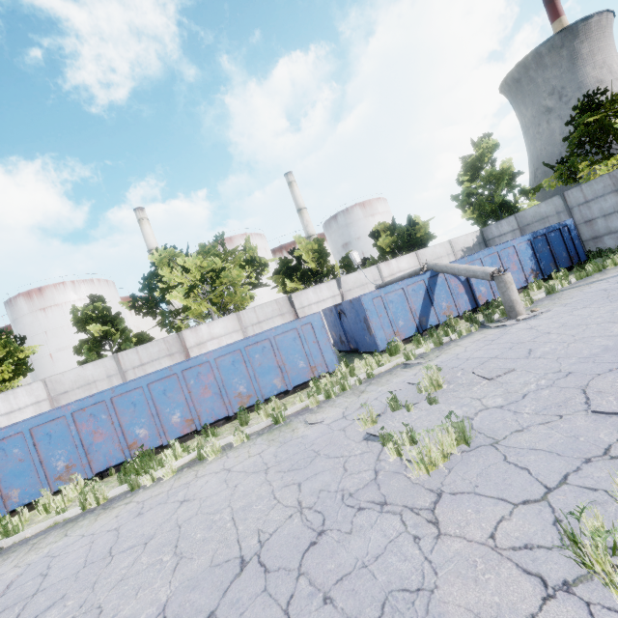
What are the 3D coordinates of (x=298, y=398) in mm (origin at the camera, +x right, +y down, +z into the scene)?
(-292, 2574, 8906)

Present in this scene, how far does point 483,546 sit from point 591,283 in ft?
38.6

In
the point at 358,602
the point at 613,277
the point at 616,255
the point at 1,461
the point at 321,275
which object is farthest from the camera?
the point at 321,275

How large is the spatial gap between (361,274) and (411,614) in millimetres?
17598

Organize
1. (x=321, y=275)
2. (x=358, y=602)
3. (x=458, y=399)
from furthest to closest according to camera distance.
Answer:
(x=321, y=275)
(x=458, y=399)
(x=358, y=602)

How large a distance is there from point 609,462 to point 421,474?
6.11 feet

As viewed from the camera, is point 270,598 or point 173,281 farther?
point 173,281

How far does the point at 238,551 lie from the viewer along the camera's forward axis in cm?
372

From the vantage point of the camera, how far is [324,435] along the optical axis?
618cm

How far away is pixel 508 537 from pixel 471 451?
1.39 meters

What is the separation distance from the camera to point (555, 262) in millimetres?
13969

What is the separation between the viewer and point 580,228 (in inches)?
653

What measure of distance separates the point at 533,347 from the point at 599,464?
14.1 ft

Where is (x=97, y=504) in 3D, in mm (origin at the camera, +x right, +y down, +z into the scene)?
(-4619, 4262, 6734)

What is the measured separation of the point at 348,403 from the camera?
7551 mm

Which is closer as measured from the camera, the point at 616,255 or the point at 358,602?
the point at 358,602

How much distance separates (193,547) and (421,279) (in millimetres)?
10659

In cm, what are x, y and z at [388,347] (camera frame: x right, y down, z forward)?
(289, 138, 1121)

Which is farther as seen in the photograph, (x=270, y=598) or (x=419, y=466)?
(x=419, y=466)

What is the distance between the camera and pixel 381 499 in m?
3.72

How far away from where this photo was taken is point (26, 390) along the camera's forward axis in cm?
1398

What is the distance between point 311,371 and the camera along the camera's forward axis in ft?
34.4

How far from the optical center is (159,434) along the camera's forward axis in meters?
9.01
